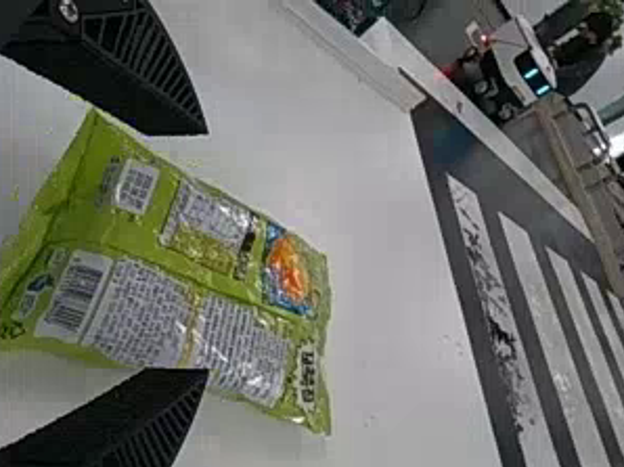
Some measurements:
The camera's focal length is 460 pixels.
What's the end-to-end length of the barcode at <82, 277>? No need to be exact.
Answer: 3 cm.
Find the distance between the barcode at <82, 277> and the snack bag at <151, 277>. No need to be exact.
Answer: 4 cm.
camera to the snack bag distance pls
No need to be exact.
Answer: 27 cm.
